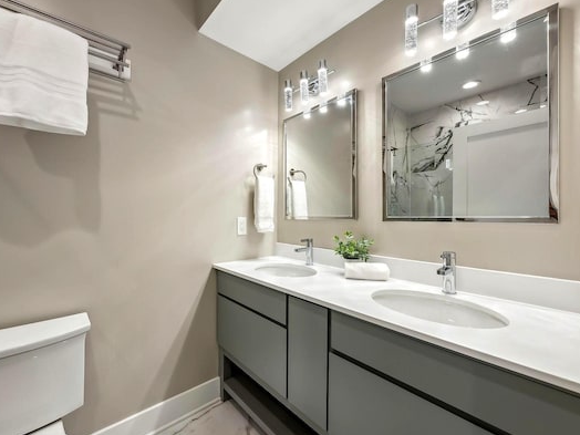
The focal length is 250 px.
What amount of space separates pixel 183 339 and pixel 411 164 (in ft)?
5.23

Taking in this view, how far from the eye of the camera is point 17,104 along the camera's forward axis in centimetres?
81

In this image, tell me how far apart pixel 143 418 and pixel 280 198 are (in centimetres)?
158

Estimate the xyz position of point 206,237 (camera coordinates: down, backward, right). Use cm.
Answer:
(13, -158, -54)

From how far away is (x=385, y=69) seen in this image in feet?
4.61

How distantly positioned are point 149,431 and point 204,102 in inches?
75.1

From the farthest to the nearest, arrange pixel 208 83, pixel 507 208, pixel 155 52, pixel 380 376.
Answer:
1. pixel 208 83
2. pixel 155 52
3. pixel 507 208
4. pixel 380 376

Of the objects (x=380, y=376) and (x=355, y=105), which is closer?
(x=380, y=376)

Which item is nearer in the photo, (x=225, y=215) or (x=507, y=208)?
(x=507, y=208)

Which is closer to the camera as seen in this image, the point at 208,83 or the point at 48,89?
the point at 48,89

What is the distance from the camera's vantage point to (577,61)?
37.2 inches

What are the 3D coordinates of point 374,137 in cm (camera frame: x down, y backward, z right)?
(-45, -147, 46)

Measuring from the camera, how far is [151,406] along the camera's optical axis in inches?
52.9

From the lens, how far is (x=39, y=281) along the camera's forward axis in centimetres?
101

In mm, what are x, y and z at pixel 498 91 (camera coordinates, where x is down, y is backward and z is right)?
(-503, -1081, 817)

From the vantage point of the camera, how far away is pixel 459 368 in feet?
2.26

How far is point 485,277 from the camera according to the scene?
1.10 m

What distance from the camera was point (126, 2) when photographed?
1.23 meters

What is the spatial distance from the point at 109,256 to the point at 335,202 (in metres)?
1.31

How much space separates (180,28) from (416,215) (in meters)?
1.69

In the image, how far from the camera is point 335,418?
0.97 meters

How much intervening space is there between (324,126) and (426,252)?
3.25 feet

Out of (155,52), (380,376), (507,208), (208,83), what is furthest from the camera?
(208,83)
